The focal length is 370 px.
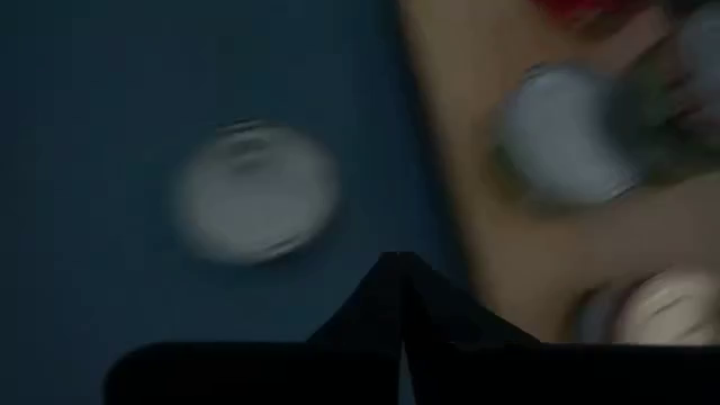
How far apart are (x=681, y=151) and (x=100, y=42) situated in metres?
0.373

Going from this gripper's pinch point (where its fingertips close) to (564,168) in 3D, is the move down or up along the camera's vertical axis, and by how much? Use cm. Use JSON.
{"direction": "up", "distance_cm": 3.8}

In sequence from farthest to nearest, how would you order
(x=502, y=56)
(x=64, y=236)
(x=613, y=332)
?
1. (x=502, y=56)
2. (x=64, y=236)
3. (x=613, y=332)

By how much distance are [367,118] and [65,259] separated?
20.9cm

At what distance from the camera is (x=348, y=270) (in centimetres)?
23.4

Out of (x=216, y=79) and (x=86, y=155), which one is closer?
(x=86, y=155)

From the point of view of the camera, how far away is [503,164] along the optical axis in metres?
0.209

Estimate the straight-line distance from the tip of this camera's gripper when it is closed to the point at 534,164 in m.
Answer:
0.121

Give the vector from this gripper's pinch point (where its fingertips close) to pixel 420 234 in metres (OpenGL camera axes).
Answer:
(0.029, -0.002, -0.139)

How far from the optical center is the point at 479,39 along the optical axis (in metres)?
0.248

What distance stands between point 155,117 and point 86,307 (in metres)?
0.126

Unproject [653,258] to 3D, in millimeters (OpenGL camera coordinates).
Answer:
(176, -32, -218)

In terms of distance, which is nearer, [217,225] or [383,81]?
[217,225]

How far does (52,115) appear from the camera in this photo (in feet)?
0.777

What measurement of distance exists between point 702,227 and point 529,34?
0.168 metres

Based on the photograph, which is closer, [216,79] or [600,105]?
[600,105]

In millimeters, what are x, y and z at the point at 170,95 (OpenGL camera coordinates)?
(-133, 76, -253)

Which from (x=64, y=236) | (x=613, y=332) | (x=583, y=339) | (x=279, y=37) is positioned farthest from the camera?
(x=279, y=37)

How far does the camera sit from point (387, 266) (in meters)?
0.092

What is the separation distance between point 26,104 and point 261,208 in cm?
17.9

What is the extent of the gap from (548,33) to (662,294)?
0.614 feet

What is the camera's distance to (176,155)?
0.240 m

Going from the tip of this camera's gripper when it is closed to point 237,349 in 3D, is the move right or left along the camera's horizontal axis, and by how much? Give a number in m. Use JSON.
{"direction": "left", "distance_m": 0.022}

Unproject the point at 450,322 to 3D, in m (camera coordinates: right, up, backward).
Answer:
(0.016, -0.021, -0.064)

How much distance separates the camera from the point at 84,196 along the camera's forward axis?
0.225 m

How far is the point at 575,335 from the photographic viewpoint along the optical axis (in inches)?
7.74

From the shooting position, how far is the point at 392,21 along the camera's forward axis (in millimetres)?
299
